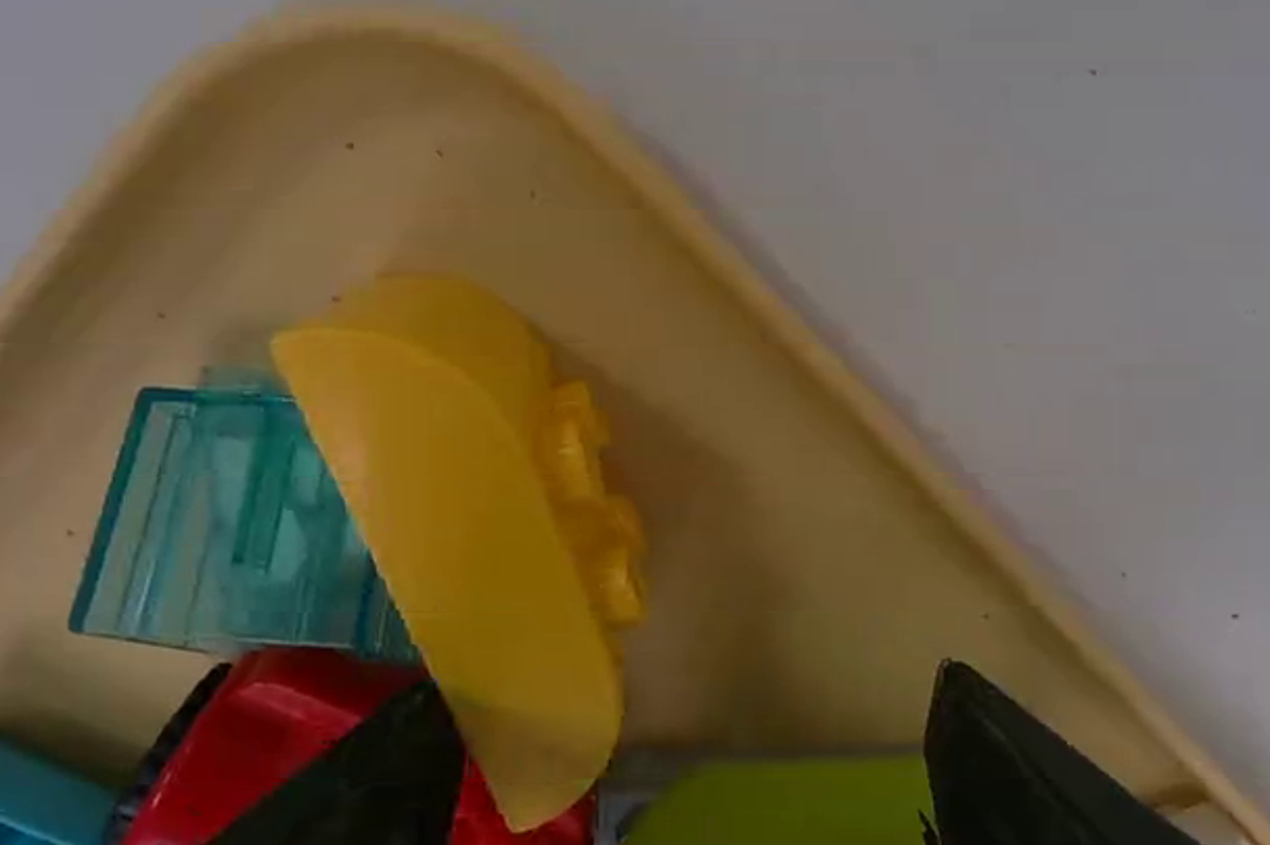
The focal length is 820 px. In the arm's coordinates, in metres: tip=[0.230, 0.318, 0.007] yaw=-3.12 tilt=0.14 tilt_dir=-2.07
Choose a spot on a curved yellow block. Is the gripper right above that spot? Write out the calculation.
Curved yellow block: pixel (450, 515)
Going straight down, the gripper lands at: (676, 576)
Offset right in the picture ≈ -0.025 m
Offset up in the picture ≈ 0.027 m
Picture right, in the arm's axes = (cos(yaw), sin(yaw)) = (cos(-3.12), sin(-3.12)) = (-1.000, -0.022)
Picture up, in the arm's axes = (-sin(yaw), cos(yaw)) = (0.022, -1.000)
Move = offset right × picture right + offset up × picture up = -0.025 × (-1.000, -0.022) + 0.027 × (0.022, -1.000) = (0.026, -0.026) m
New position = tip + move = (0.230, 0.318) + (0.026, -0.026) = (0.256, 0.292) m
Length of the move = √(0.026² + (-0.026)²) = 0.037 m
Lined up (within 0.02 m)? 0.037 ≥ 0.02, so no
